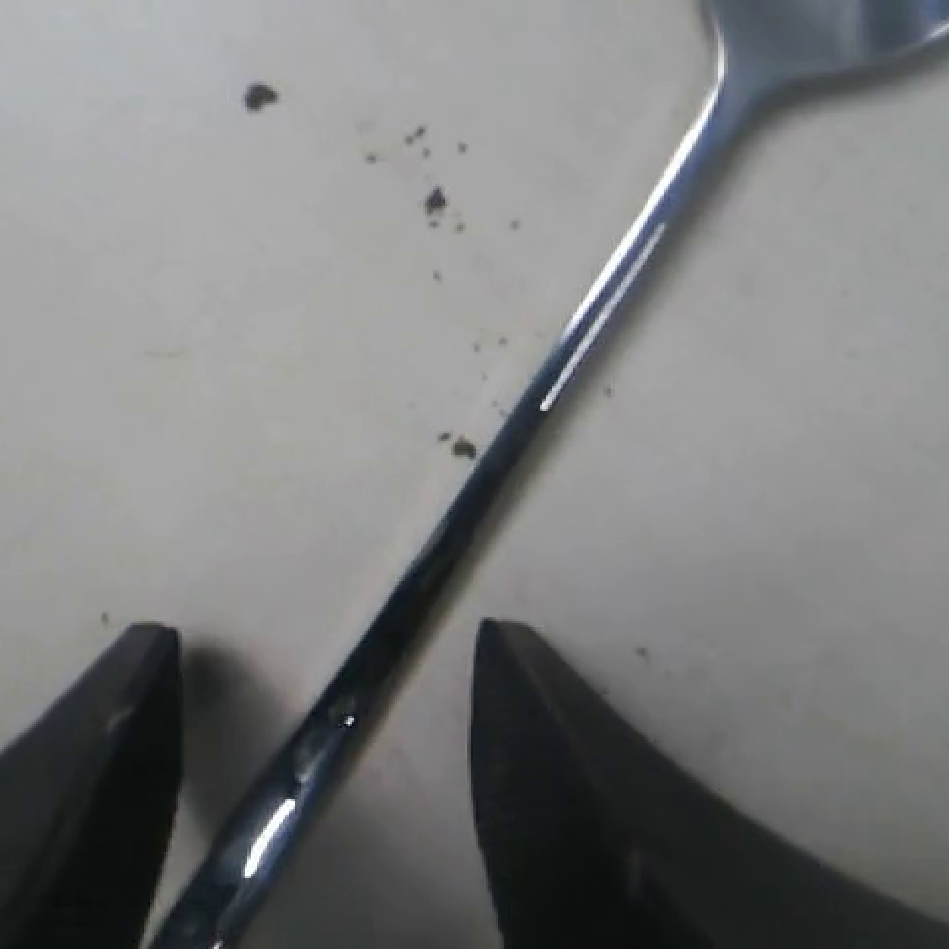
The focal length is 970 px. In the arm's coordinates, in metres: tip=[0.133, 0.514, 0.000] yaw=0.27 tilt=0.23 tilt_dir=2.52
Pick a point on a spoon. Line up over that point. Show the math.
Spoon: at (776, 44)
Where the gripper would land: (335, 679)
Error right in the image ≈ 0.045 m
Error up in the image ≈ 0.077 m
Image right, in the arm's axes = (cos(yaw), sin(yaw)) = (cos(0.27), sin(0.27)) = (0.964, 0.267)
Image up, in the arm's axes = (-sin(yaw), cos(yaw)) = (-0.267, 0.964)
Move = error right · image right + error up · image up = 0.045 · (0.964, 0.267) + 0.077 · (-0.267, 0.964) = (0.023, 0.086) m
New position = tip + move = (0.133, 0.514) + (0.023, 0.086) = (0.156, 0.600) m
Length of the move = √(0.023² + 0.086²) = 0.089 m
Lined up before the move (within 0.02 m)? 0.089 ≥ 0.02, so no
